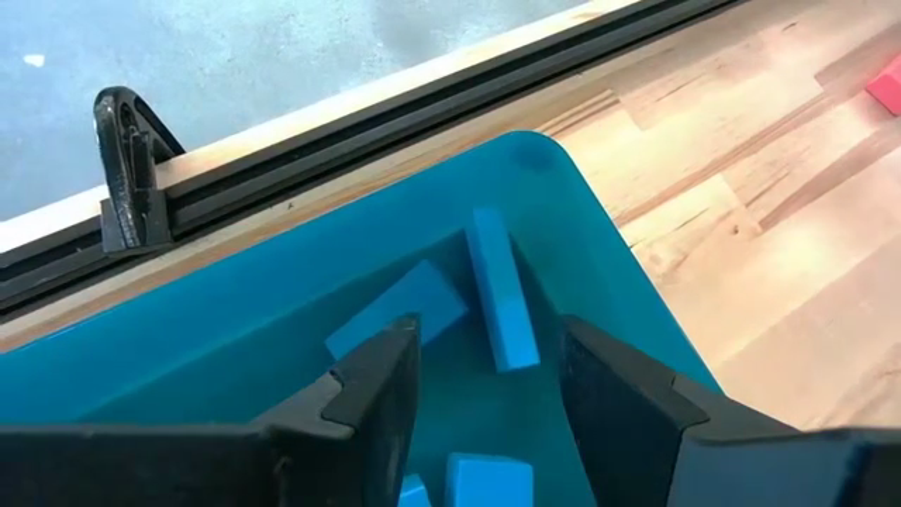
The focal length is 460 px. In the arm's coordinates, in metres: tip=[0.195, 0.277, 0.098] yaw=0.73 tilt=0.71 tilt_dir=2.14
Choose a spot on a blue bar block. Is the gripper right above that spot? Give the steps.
Blue bar block: pixel (514, 347)
Spot straight below the gripper: (443, 379)
Error right in the image ≈ 0.030 m
Error up in the image ≈ 0.013 m
Image right, in the arm's axes = (cos(yaw), sin(yaw)) = (cos(0.73), sin(0.73)) = (0.745, 0.667)
Image up, in the arm's axes = (-sin(yaw), cos(yaw)) = (-0.667, 0.745)
Move = error right × image right + error up × image up = 0.030 × (0.745, 0.667) + 0.013 × (-0.667, 0.745) = (0.014, 0.030) m
New position = tip + move = (0.195, 0.277) + (0.014, 0.030) = (0.209, 0.307) m
Distance to move = √(0.014² + 0.030²) = 0.033 m
Lined up (within 0.02 m)? 0.033 ≥ 0.02, so no
